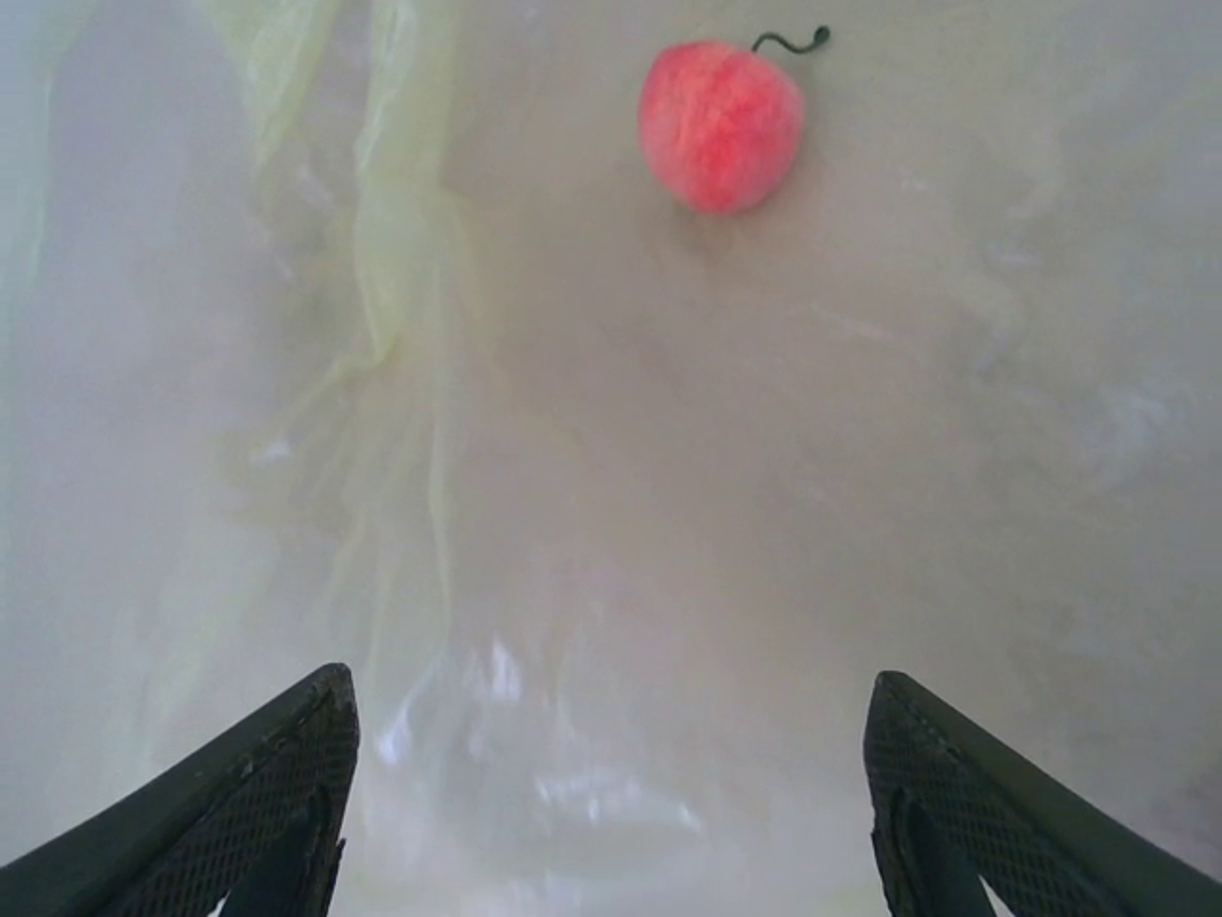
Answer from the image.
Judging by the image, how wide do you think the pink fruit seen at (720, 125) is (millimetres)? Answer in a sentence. The pink fruit seen at (720, 125) is roughly 43 mm across.
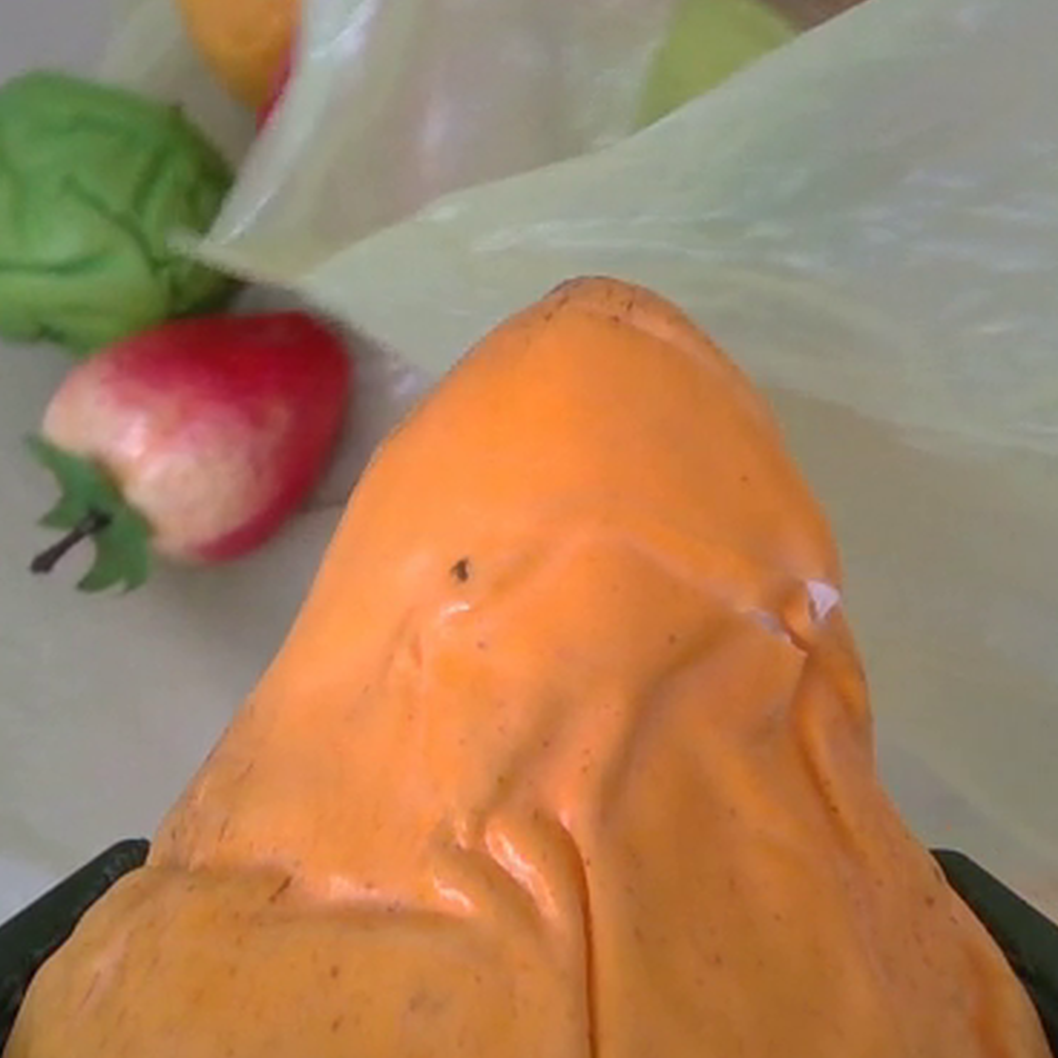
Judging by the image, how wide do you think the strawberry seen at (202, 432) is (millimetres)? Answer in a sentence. The strawberry seen at (202, 432) is roughly 66 mm across.
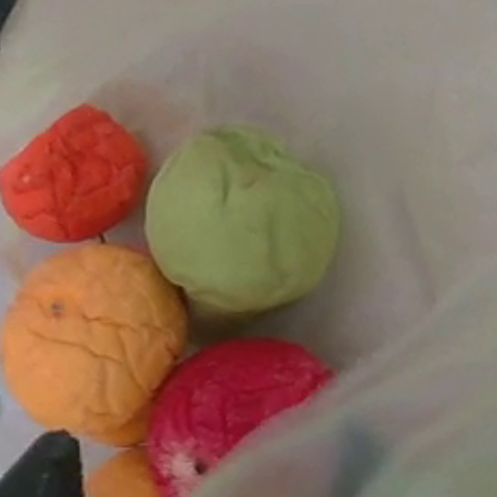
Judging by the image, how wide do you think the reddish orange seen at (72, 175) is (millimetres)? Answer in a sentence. The reddish orange seen at (72, 175) is roughly 59 mm across.
